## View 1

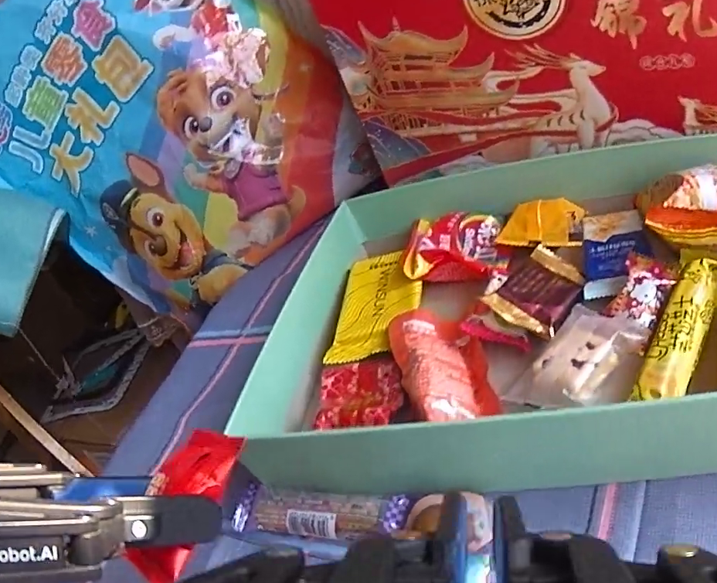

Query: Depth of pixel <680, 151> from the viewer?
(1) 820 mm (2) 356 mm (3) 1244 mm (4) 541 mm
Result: (2)
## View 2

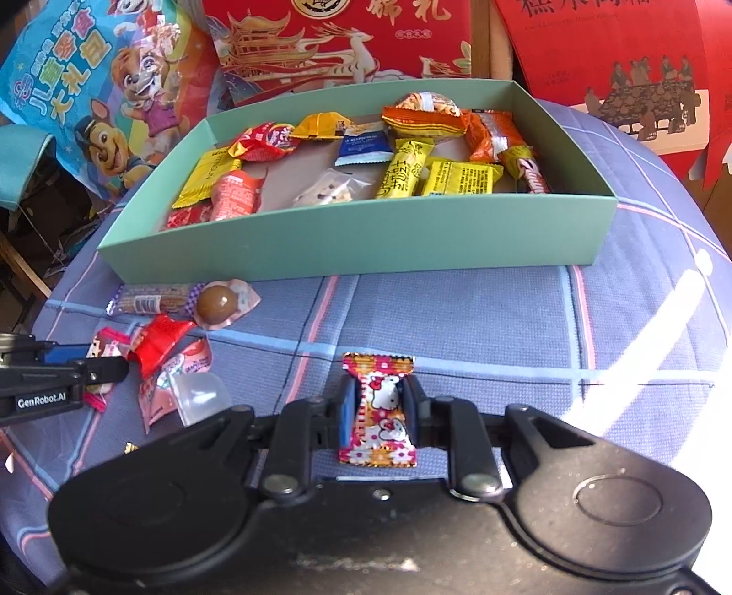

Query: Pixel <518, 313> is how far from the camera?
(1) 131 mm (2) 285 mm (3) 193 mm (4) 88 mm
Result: (3)
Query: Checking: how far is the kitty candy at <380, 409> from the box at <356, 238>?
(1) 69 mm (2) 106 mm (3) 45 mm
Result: (2)
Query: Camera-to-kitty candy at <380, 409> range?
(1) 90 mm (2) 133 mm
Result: (2)
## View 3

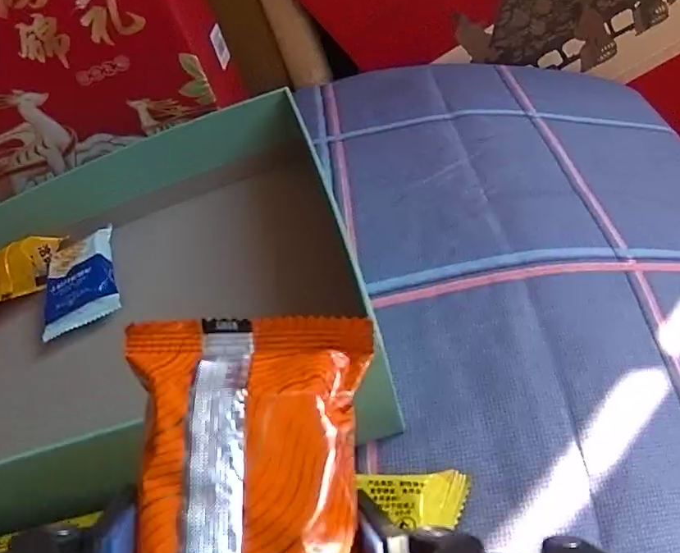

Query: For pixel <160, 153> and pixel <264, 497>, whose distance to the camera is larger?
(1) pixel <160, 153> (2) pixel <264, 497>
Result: (1)
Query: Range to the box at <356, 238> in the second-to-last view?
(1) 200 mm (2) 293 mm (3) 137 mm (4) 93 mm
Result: (1)
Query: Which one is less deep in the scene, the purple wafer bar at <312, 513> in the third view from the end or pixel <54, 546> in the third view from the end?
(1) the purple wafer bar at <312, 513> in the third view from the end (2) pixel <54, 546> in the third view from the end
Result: (2)
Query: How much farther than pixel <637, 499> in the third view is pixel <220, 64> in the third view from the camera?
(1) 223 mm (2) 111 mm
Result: (1)
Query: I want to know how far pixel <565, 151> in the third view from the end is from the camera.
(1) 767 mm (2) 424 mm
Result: (2)
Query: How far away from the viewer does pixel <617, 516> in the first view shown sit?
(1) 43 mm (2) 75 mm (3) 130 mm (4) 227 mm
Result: (4)
